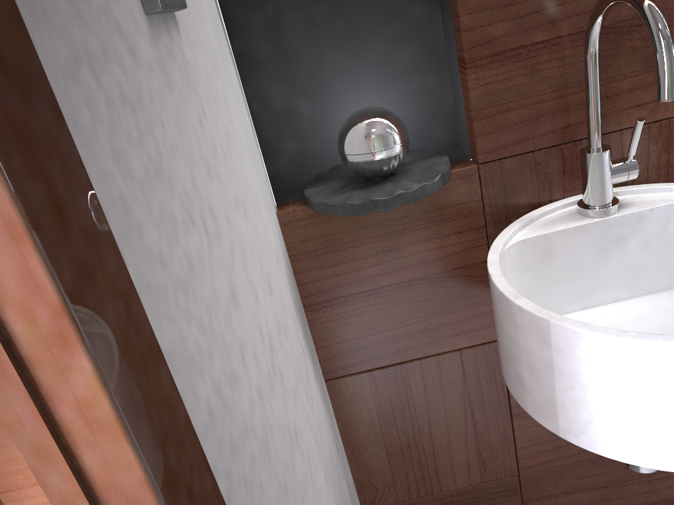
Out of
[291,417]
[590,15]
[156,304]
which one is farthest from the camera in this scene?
[590,15]

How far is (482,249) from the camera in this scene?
0.93m

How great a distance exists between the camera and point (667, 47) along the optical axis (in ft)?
2.00

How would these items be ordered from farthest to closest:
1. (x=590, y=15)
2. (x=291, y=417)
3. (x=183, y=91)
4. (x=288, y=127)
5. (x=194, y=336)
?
(x=288, y=127) > (x=590, y=15) > (x=291, y=417) > (x=183, y=91) > (x=194, y=336)

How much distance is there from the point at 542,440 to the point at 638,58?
0.69m

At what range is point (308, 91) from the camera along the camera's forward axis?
0.93m

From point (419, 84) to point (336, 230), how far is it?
0.90 ft

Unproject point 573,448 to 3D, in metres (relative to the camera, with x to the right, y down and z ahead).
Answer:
(0.45, 0.37, 1.11)

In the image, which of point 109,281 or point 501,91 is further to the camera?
point 501,91

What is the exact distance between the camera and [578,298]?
34.9 inches

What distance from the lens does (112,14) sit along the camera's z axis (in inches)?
12.5

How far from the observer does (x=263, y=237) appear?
0.69 m

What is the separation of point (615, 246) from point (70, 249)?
82 centimetres

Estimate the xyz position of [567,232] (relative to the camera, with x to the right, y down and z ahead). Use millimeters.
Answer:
(333, -29, 842)

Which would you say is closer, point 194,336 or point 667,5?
point 194,336

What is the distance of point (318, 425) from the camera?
79cm

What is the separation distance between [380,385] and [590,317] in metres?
0.36

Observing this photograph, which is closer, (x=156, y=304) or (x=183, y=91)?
(x=156, y=304)

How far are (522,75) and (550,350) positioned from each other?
1.32 ft

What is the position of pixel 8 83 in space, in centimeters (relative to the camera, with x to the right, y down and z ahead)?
(-11, -5, 19)

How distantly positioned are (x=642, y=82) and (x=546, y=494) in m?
0.79

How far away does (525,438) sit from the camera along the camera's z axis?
3.59 feet

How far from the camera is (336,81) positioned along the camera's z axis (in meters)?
0.92
